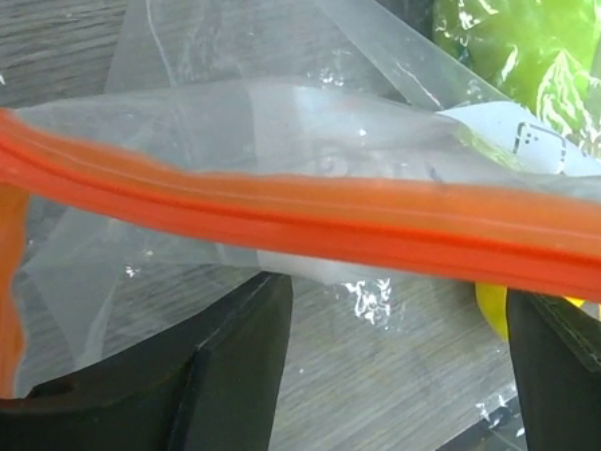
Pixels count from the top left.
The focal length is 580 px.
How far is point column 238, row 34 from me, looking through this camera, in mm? 191 mm
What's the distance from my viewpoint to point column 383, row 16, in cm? 21 cm
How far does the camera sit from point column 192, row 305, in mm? 191 mm
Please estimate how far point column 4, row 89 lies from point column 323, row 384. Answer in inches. 5 in
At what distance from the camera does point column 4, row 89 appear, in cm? 17 cm
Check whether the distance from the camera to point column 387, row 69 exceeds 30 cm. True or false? false
